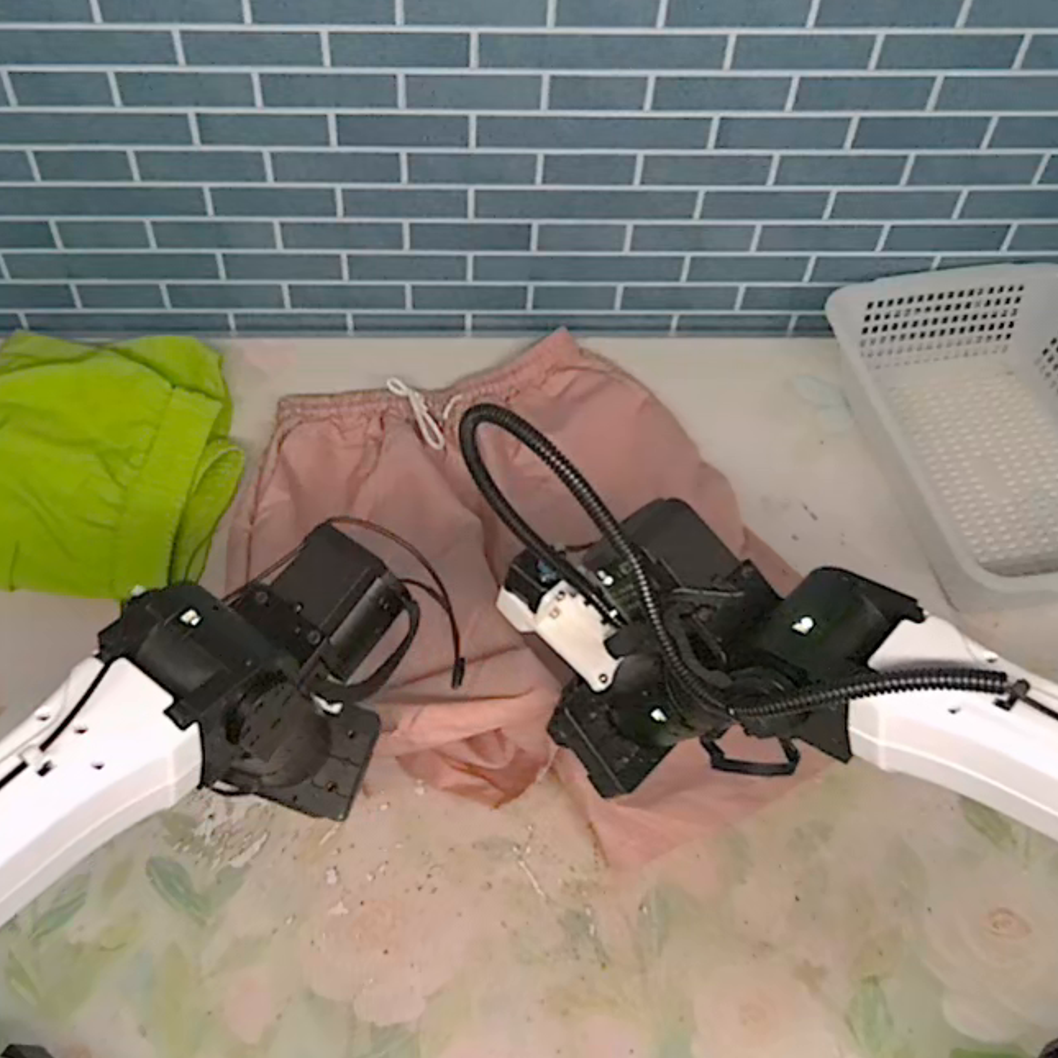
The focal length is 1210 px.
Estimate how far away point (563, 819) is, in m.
0.91
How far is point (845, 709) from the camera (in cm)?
55.8
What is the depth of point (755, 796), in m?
0.92
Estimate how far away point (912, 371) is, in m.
1.21
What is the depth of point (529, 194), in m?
1.15
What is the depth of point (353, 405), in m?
1.17
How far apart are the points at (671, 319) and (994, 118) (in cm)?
36.1
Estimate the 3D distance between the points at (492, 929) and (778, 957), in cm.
20.2
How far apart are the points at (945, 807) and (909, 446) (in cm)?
29.5
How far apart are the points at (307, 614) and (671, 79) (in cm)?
65.3
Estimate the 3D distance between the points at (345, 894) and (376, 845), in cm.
4.3
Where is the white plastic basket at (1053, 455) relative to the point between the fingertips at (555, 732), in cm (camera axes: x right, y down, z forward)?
50.5, -18.3, 34.9
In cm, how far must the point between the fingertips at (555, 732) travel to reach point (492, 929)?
17.0
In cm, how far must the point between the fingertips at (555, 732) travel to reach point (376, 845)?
19.3
